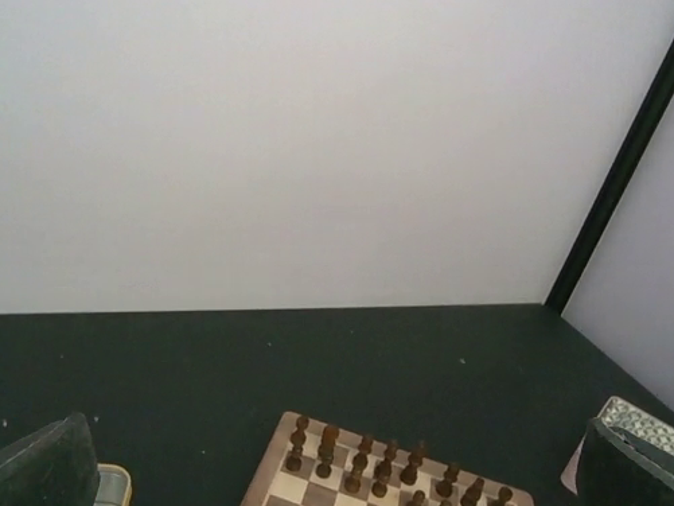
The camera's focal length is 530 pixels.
Please report how much more distance separates the camera from the spot at (323,10) than from the spot at (458,487). 0.108 metres.
Give me the range from the camera to the spot at (592,277). 1.031 metres.
Judging by depth only, is the spot at (432,323) nearer to the viewer than the spot at (253,70)? No.
Could you estimate how far the spot at (314,61) is from the camera? 0.686 metres.
how far is the spot at (432,323) from the spot at (314,61) in real life 0.459 metres.
Give me the depth of the spot at (330,255). 0.848 metres.
How far are the spot at (330,255) and the spot at (458,487) from each other? 0.410 metres.
